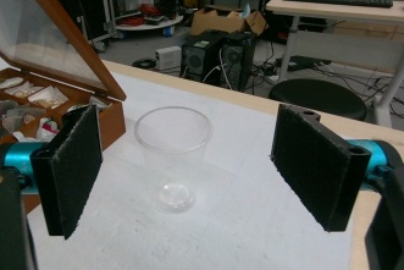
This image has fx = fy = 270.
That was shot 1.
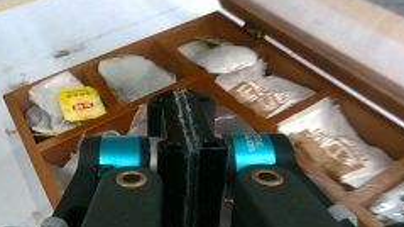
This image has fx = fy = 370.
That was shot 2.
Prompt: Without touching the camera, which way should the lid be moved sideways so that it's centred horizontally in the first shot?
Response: right

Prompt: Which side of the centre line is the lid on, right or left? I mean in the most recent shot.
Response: right

